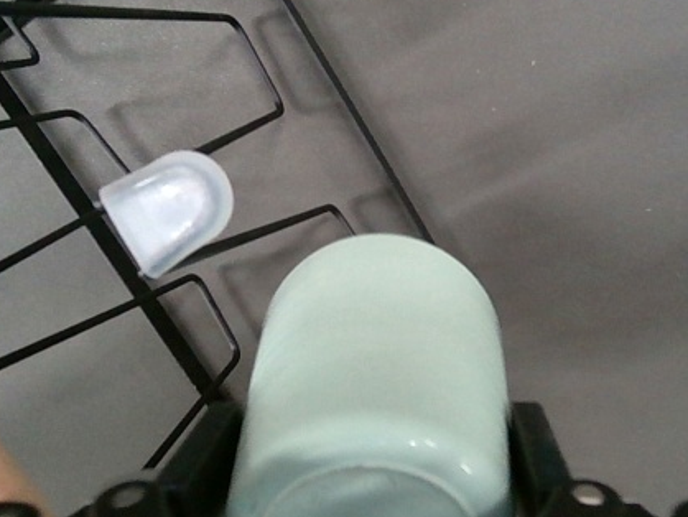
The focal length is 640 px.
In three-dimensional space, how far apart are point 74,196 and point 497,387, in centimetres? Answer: 22.7 cm
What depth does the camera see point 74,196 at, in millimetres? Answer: 302 mm
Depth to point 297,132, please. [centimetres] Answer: 27.5 cm
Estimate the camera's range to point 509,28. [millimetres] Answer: 247 mm
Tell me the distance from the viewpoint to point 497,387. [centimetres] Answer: 15.1 cm
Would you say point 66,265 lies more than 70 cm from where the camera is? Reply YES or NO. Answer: NO
